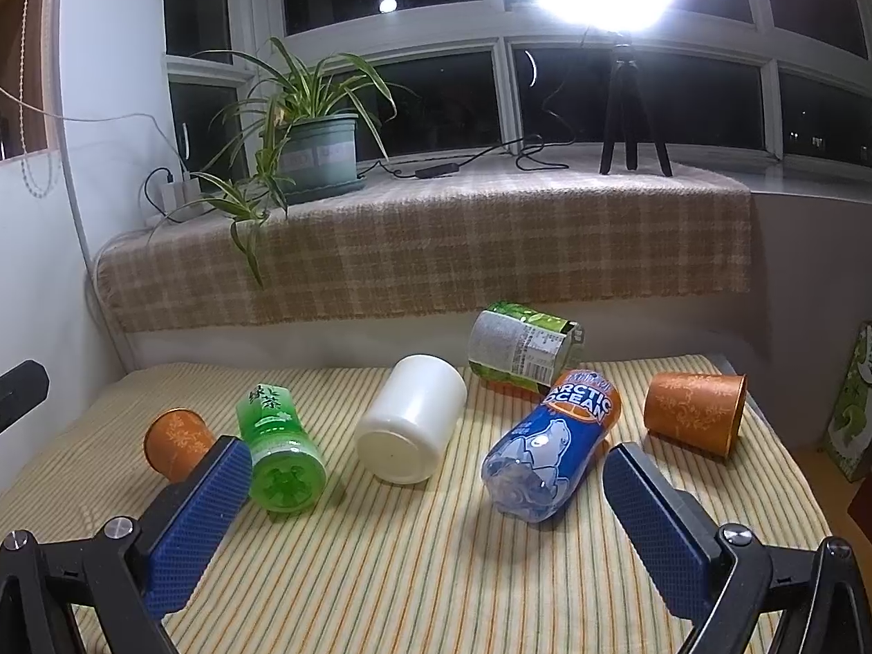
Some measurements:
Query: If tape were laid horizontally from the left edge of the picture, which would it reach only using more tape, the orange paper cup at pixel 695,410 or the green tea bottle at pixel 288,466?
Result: The orange paper cup
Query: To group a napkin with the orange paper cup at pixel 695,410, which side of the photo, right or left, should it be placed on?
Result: Right
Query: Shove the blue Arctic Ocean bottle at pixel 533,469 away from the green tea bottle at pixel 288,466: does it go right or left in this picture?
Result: Right
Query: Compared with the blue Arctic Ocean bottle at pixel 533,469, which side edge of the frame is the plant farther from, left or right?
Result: Right
